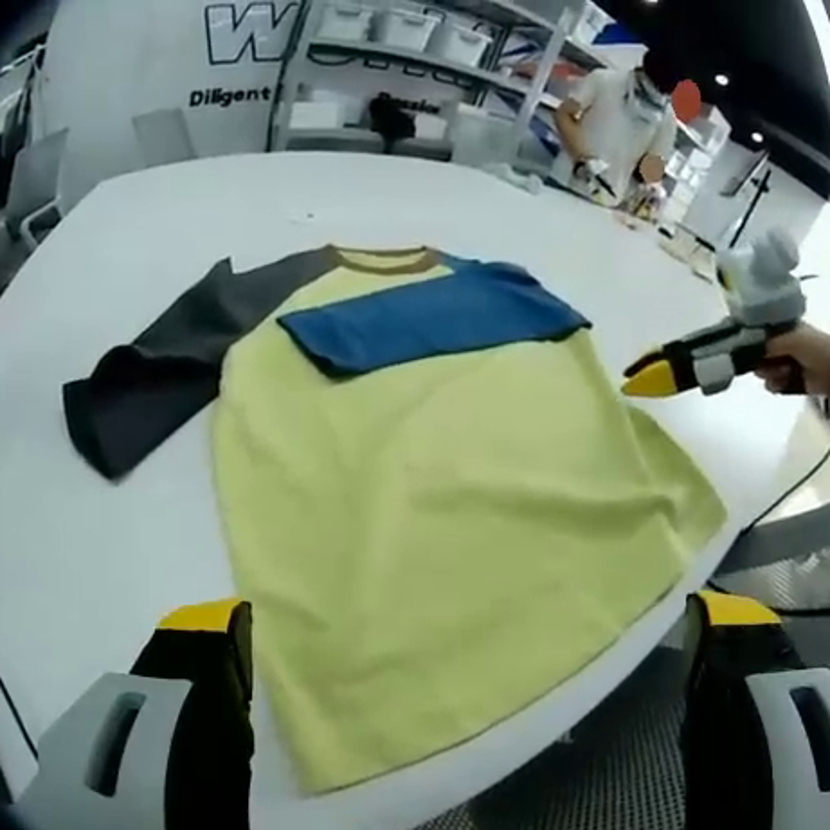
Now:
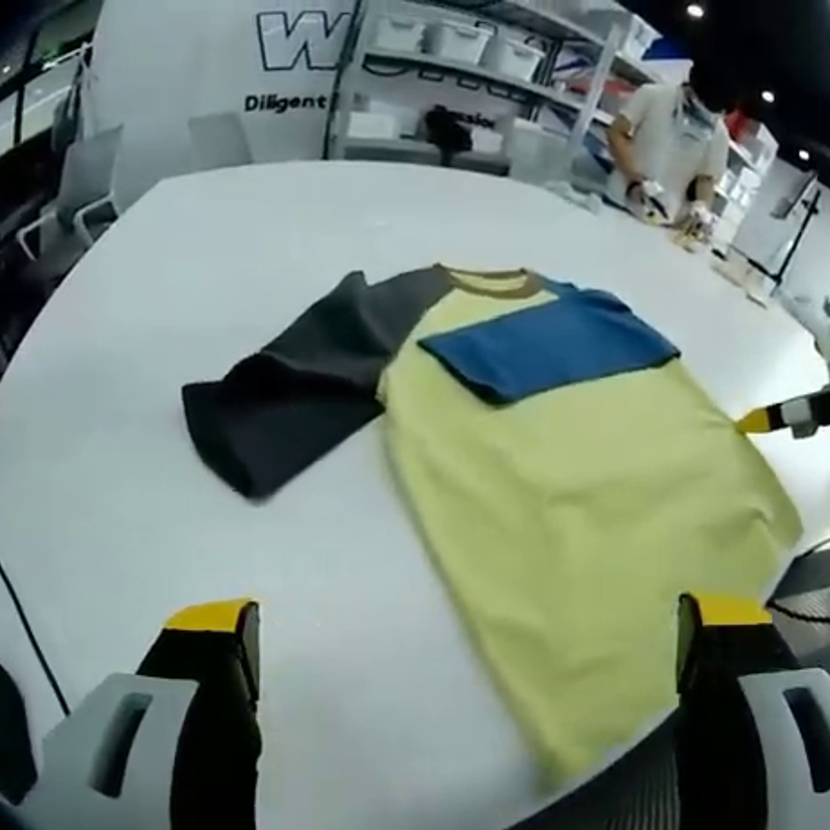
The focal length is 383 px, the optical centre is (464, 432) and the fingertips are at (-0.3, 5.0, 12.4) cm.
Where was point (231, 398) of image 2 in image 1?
[100, 389]
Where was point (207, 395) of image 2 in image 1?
[81, 390]
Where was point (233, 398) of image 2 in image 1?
[102, 389]
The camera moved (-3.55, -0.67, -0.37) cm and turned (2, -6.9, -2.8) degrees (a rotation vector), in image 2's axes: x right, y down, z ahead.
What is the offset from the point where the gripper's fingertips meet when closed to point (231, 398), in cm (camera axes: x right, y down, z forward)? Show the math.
In image 1: (100, 389)
Lens distortion: too large to triangulate
Depth ≈ 20.8 cm
Right of the camera ≈ -14.7 cm
Down from the camera ≈ -2.1 cm
From the fingertips = (right, down, depth) − fingertips = (-14.7, -2.1, 20.8) − (-0.3, 5.0, 12.4) = (-14.4, -7.1, 8.4) cm
Between the fingers? no
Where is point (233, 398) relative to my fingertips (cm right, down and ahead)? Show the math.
In image 1: (102, 389)
Lens distortion: too large to triangulate
Depth ≈ 20.8 cm
Right of the camera ≈ -14.5 cm
Down from the camera ≈ -2.1 cm
From the fingertips = (right, down, depth) − fingertips = (-14.5, -2.1, 20.8) − (-0.3, 5.0, 12.4) = (-14.2, -7.1, 8.4) cm
Between the fingers? no
